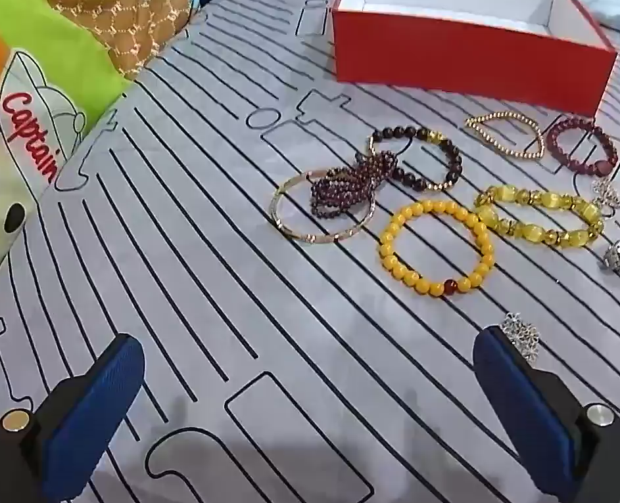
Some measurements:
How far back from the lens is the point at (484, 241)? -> About 21 cm
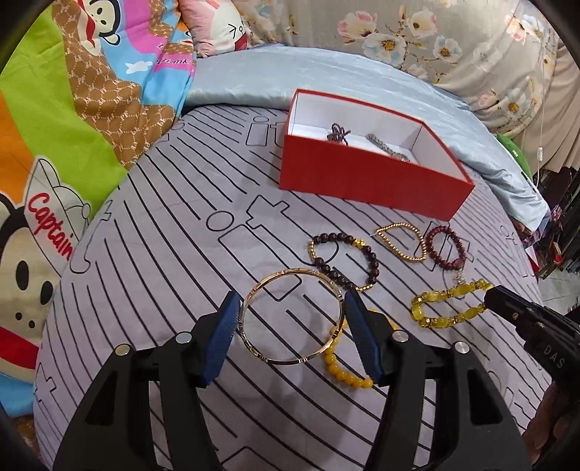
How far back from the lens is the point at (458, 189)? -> About 20 cm
